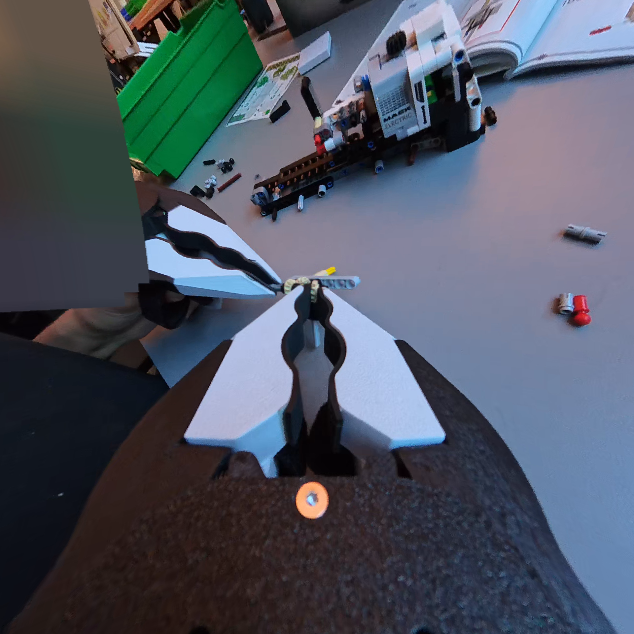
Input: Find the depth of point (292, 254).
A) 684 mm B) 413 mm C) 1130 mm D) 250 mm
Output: D
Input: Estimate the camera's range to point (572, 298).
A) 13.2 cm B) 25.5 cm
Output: A
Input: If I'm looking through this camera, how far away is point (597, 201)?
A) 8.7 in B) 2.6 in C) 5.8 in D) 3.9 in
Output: C
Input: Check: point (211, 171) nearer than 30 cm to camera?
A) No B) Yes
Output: A
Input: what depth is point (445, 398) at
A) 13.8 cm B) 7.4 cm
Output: B
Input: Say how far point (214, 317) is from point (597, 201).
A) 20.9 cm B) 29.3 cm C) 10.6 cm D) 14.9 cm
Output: B
